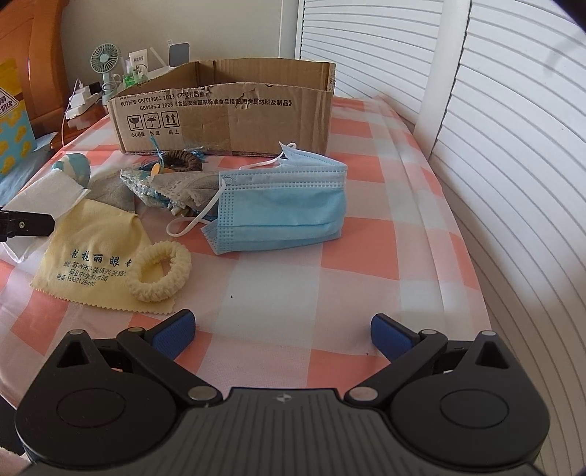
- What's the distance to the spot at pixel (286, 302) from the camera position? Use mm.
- Approximately 161 millimetres.
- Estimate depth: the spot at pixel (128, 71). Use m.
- Roughly 0.603 metres from the viewpoint.
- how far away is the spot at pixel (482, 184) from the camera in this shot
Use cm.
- It's 27.6 centimetres away.
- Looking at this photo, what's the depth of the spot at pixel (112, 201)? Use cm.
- 20.2 centimetres.
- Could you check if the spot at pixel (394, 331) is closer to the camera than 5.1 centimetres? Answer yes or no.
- no
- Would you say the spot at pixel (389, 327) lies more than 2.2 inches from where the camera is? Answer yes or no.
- yes
